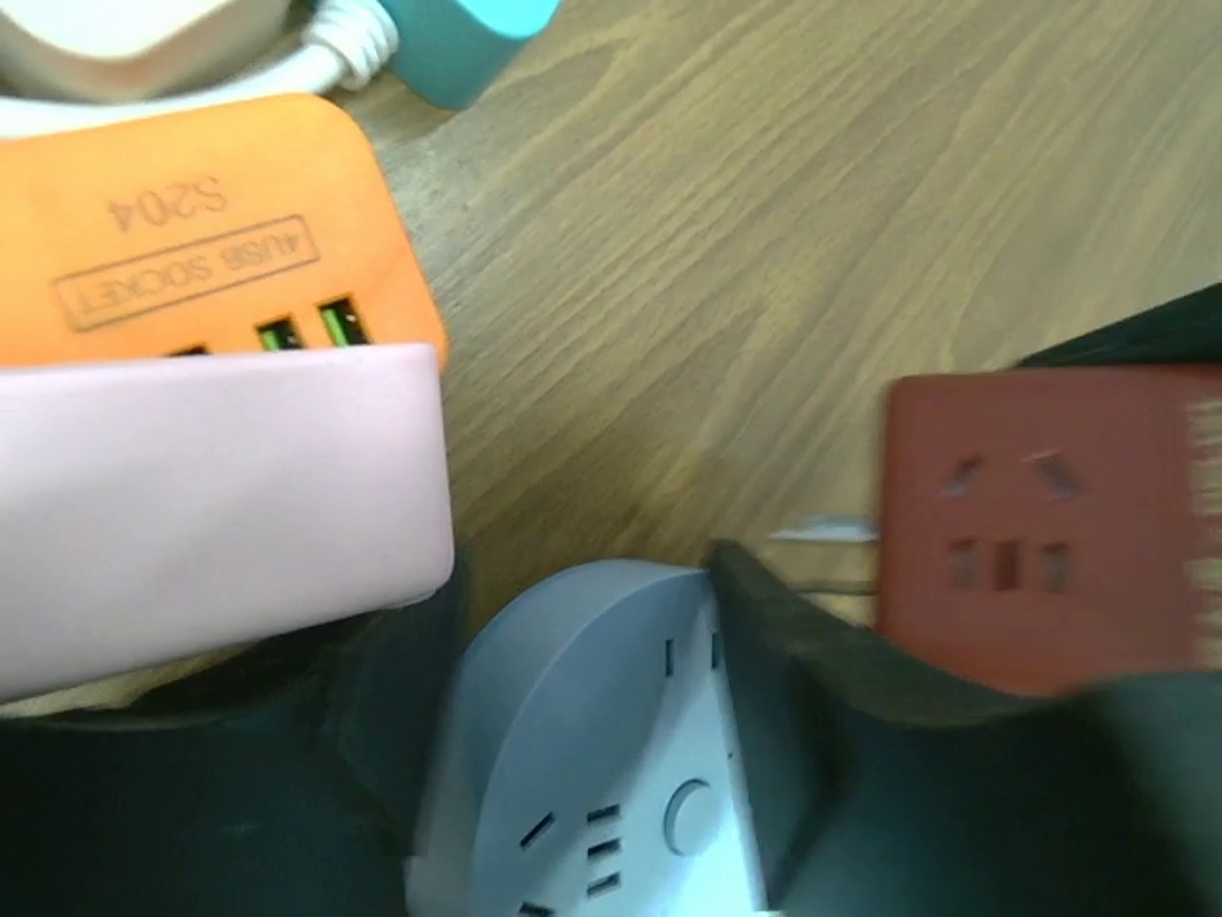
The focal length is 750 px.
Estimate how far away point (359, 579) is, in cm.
7.3
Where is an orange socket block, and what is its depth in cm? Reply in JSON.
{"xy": [231, 228], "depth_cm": 10.4}
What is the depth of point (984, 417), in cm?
12.3
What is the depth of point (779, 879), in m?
0.090
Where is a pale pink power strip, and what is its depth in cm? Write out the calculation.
Location: (197, 505)
Opposite edges: (207, 356), (228, 644)
Span in the image = √((228 − 207)² + (644 − 356)²) = 289 px
Physical span ≈ 2.6 cm
Depth = focal length × physical span / span in the image = 750 × 2.6 / 289 = 6.7 cm
